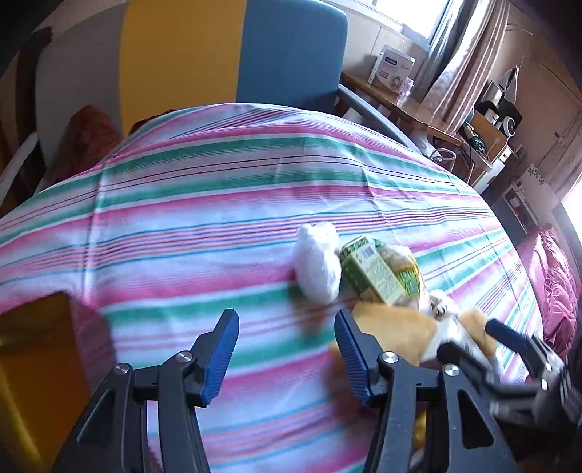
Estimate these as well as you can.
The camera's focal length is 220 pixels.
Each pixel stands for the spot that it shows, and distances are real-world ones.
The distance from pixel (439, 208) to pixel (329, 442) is 39 cm.
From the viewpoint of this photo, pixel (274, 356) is 16 cm away.
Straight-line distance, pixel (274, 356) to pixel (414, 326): 11 cm.
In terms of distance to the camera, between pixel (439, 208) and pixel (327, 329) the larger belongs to pixel (439, 208).
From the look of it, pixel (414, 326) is 14 cm from the camera.
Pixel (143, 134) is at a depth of 24 cm.
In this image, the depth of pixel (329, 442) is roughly 13 cm.
